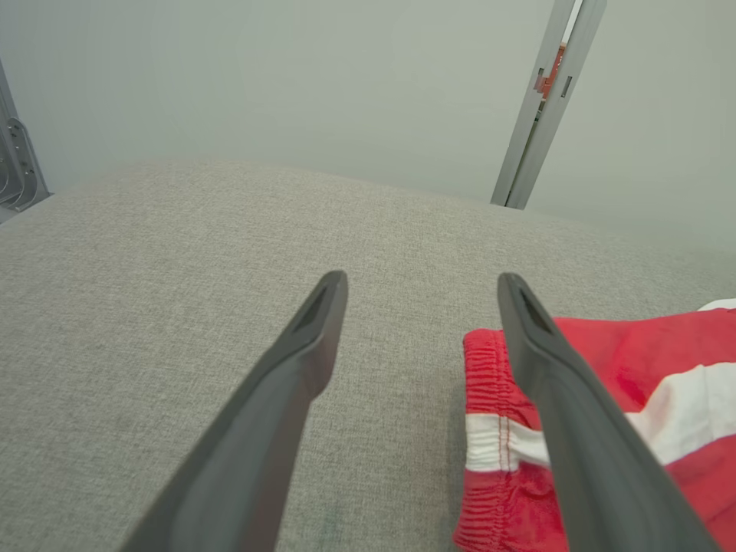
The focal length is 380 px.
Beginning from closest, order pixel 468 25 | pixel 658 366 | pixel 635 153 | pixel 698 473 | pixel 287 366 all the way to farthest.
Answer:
pixel 287 366, pixel 698 473, pixel 658 366, pixel 468 25, pixel 635 153

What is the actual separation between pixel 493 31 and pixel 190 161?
1.643 ft

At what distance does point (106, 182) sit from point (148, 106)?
44.8 centimetres

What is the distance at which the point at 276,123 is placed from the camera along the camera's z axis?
716mm

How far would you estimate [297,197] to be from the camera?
38.0 centimetres

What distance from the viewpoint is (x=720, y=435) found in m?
0.168

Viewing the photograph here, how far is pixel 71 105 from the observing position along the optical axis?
0.756 m

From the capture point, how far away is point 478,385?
0.151 m

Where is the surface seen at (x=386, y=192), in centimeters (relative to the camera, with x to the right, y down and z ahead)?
(2.2, -9.7, 42.3)

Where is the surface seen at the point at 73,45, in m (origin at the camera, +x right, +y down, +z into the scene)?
(-0.530, -0.415, 0.686)

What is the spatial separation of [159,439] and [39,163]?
0.955 metres

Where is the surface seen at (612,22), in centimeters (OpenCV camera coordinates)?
(39.0, -40.7, 52.8)

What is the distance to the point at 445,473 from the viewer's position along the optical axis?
17.8 centimetres

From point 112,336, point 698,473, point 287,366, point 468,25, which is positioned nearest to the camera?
point 287,366

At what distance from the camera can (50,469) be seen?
0.172m

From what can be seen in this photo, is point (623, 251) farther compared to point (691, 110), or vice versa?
point (691, 110)

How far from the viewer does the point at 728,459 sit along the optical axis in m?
0.164

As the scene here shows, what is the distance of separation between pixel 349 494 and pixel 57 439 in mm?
136

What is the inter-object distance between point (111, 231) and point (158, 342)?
138 mm

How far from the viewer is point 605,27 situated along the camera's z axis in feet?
1.755

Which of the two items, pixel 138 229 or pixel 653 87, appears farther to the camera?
pixel 653 87

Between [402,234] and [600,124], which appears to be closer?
[402,234]

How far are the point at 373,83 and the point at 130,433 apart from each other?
630mm
